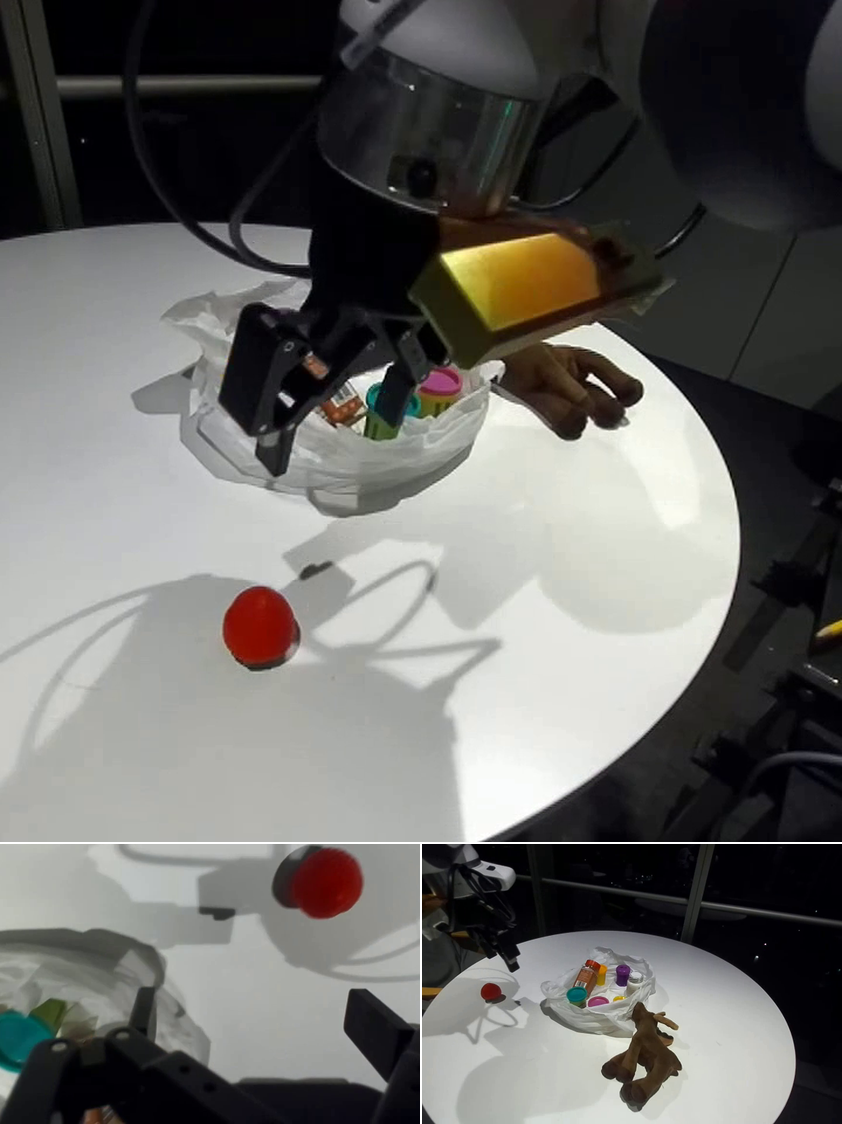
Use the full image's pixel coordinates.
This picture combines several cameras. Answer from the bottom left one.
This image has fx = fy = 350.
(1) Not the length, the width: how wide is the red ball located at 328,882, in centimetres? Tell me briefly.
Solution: The width across the red ball located at 328,882 works out to 4.7 cm.
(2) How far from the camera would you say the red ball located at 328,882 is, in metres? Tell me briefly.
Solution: The red ball located at 328,882 is at a depth of 0.219 m.
